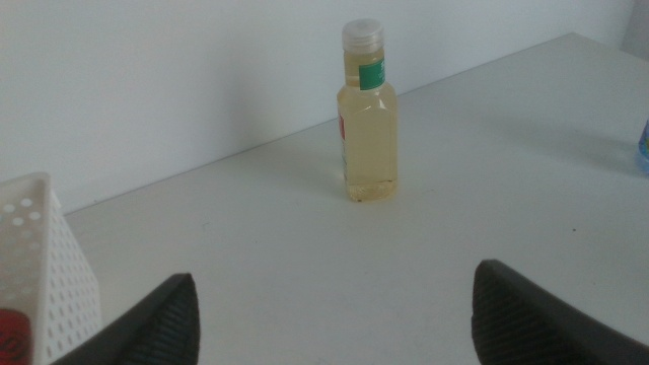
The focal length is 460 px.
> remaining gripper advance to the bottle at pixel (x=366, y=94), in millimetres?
362
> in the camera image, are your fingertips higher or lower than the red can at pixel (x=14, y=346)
higher
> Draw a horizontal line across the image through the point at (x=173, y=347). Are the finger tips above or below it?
above
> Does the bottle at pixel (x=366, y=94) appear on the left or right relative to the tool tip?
right
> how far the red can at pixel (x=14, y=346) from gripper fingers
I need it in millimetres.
412
